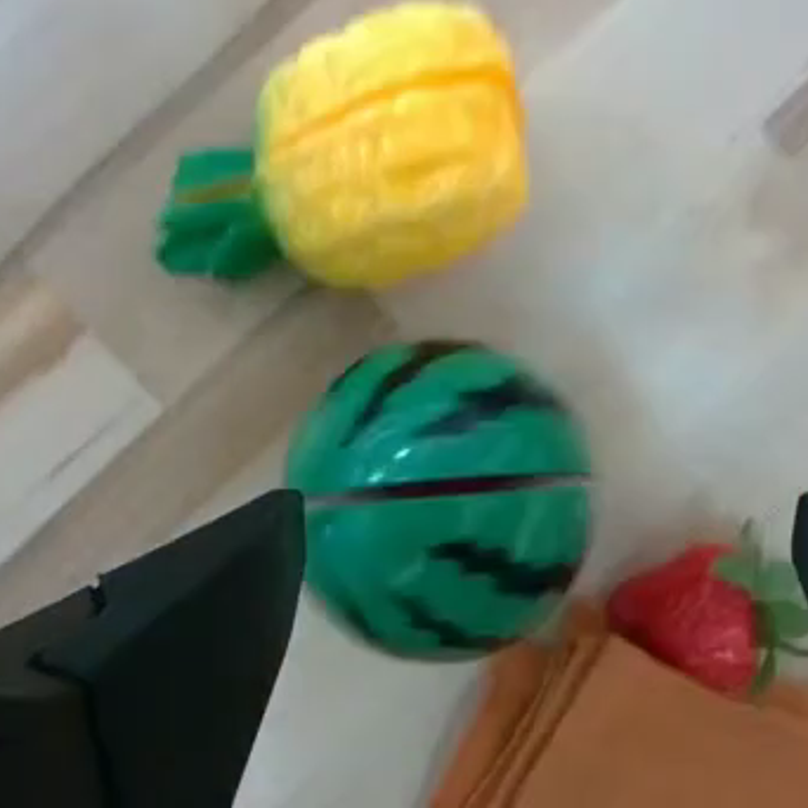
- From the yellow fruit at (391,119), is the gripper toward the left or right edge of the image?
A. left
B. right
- B. right
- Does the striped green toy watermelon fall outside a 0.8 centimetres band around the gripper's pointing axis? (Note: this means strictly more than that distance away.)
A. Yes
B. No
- A. Yes
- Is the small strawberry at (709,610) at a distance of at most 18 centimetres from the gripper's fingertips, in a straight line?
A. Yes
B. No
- A. Yes
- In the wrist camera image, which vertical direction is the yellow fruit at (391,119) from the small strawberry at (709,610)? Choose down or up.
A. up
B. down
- A. up
